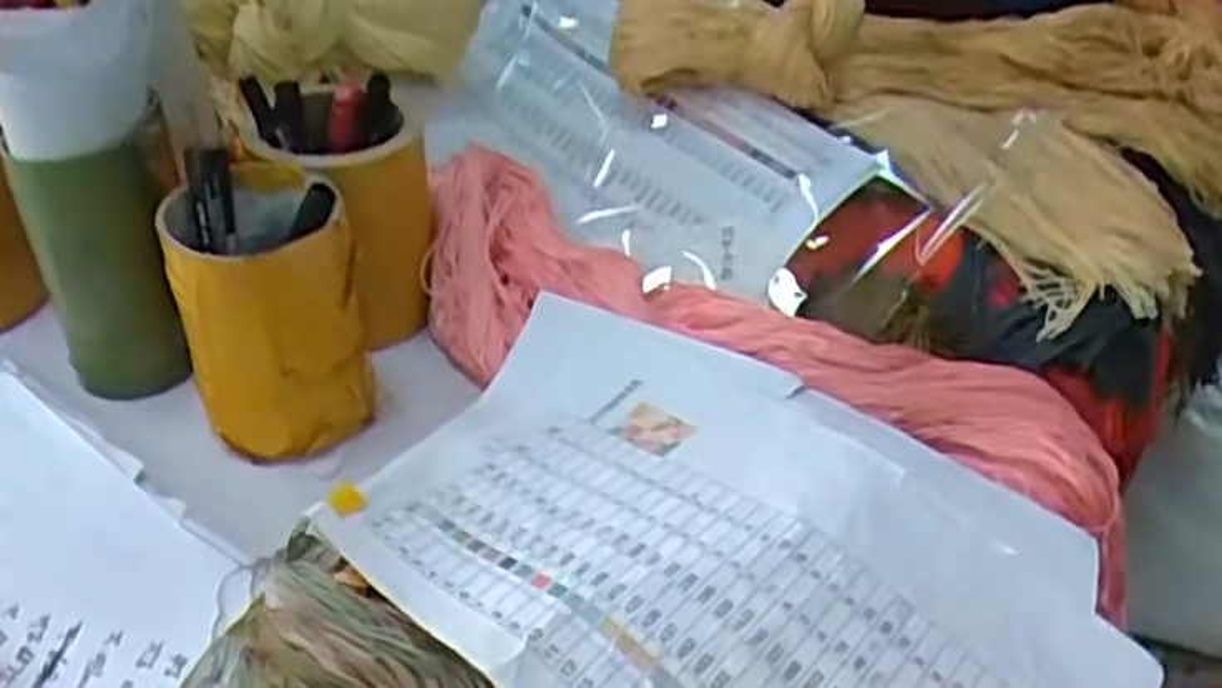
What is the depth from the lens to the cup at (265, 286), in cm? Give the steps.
Edges: (223, 149), (293, 458)
Actual size across the line of sight: about 15.2 cm
Apparent size = sqrt((293 - 223)^2 + (458 - 149)^2) = 317 px
Focal length: about 1050 px
Distance = focal length * actual size / apparent size = 1050 * 15.2 / 317 = 50.3 cm
